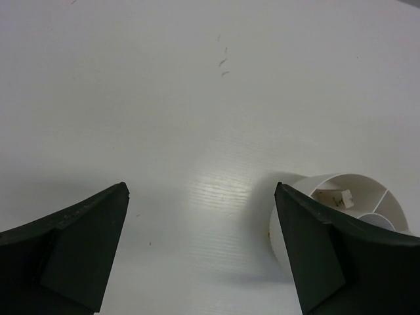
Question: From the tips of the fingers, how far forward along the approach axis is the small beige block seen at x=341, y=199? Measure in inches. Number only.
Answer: 2.9

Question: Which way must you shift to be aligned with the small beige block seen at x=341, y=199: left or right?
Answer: right

